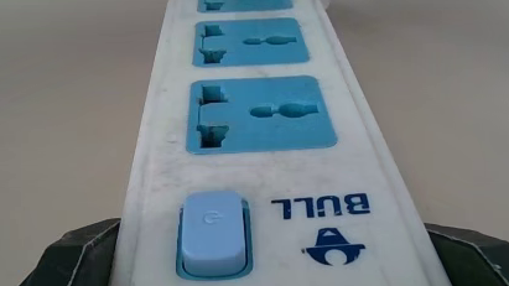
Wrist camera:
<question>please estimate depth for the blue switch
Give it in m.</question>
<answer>0.076 m.</answer>
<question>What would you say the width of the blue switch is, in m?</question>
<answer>0.011 m.</answer>
